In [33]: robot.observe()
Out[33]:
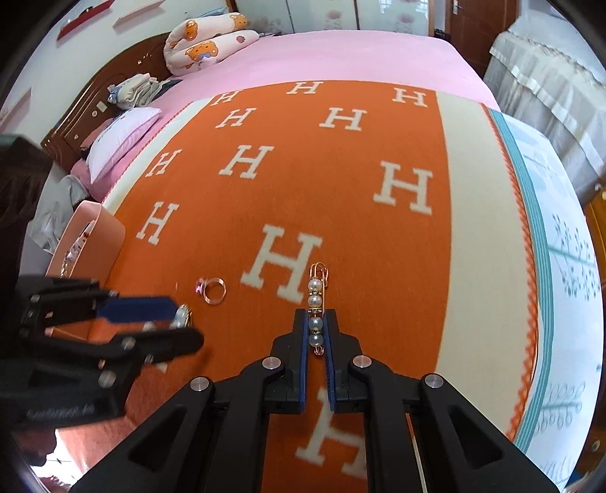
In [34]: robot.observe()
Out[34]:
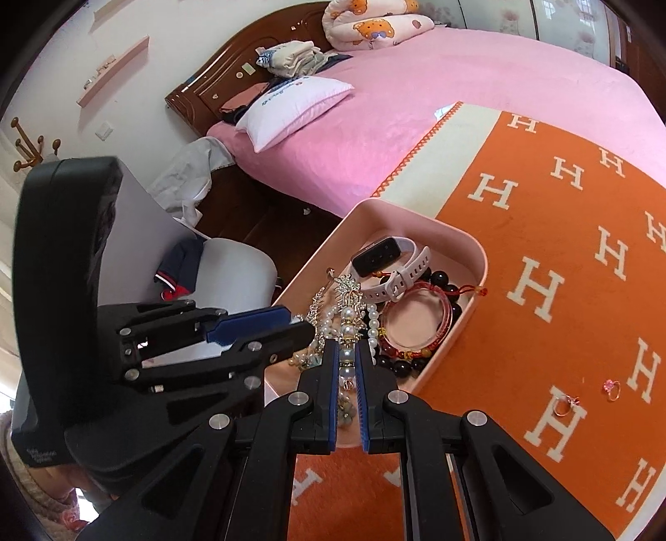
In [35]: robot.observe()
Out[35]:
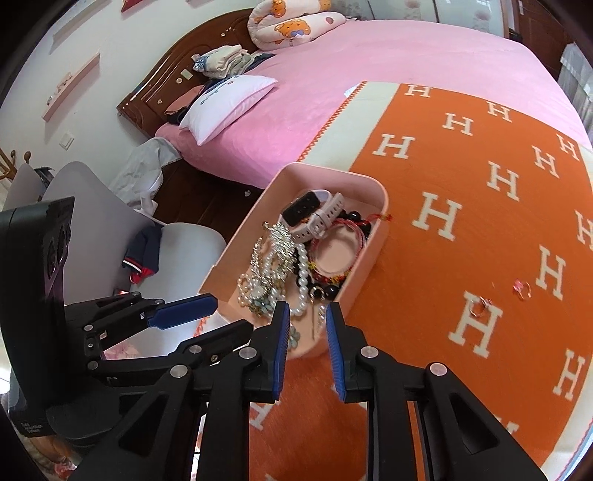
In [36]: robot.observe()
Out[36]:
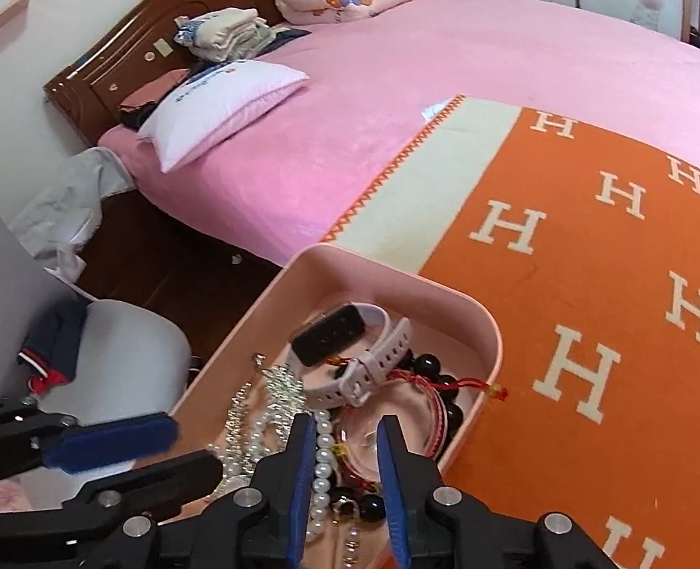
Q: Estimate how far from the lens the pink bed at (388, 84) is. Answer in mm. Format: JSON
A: {"result_mm": 723}
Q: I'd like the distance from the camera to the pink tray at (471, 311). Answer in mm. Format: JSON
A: {"result_mm": 165}
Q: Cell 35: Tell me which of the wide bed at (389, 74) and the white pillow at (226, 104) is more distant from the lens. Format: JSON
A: {"result": "white pillow"}
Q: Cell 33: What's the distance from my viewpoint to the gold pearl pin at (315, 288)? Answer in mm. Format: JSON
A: {"result_mm": 132}
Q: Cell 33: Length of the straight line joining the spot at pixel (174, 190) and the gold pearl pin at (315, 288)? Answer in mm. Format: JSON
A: {"result_mm": 190}
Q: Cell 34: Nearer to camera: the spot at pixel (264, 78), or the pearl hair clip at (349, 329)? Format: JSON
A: {"result": "pearl hair clip at (349, 329)"}
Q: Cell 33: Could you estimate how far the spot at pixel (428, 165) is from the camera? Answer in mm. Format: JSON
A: {"result_mm": 167}
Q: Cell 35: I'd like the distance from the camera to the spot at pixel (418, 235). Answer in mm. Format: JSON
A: {"result_mm": 201}
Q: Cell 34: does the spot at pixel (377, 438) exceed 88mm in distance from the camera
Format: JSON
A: {"result": false}
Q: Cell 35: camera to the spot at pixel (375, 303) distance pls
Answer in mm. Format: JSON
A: {"result_mm": 192}
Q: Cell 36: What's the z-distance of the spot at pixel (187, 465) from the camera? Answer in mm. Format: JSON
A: {"result_mm": 100}
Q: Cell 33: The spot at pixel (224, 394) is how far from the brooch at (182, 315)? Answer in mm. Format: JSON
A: {"result_mm": 95}
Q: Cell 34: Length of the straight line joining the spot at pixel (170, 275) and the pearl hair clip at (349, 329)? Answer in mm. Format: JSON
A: {"result_mm": 719}
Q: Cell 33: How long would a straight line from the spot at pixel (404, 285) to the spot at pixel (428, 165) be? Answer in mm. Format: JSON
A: {"result_mm": 111}
